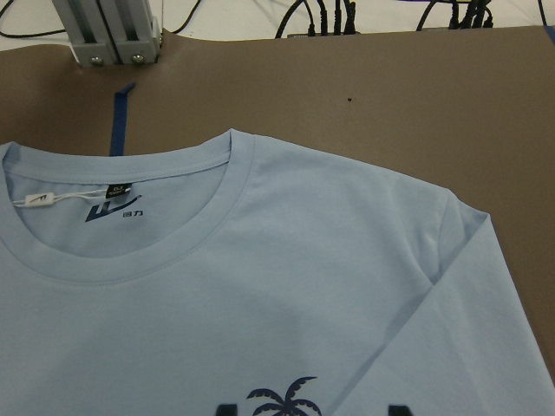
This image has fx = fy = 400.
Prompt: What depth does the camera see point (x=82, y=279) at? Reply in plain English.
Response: From the look of it, point (x=82, y=279) is 252 millimeters from the camera.

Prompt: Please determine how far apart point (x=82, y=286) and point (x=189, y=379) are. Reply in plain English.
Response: distance from point (x=82, y=286) to point (x=189, y=379) is roughly 89 millimeters

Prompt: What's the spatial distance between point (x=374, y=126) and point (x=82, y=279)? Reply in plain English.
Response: The direct distance between point (x=374, y=126) and point (x=82, y=279) works out to 240 millimeters.

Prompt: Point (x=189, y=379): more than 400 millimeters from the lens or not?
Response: No

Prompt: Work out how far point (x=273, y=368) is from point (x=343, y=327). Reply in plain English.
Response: The direct distance between point (x=273, y=368) and point (x=343, y=327) works out to 49 millimeters.

